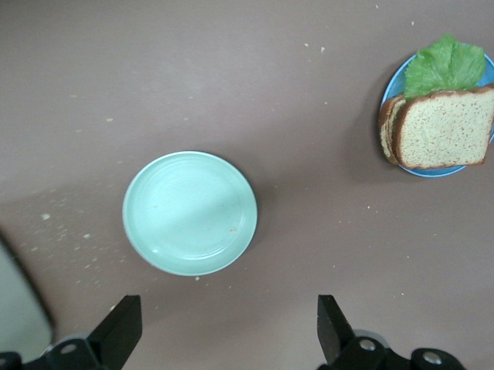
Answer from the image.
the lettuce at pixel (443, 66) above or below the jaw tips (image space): above
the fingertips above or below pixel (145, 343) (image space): above
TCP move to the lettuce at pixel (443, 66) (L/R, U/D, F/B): 28.4 cm right, 21.1 cm up and 27.4 cm forward
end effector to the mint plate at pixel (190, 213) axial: 30.3 cm
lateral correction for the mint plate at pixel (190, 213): left
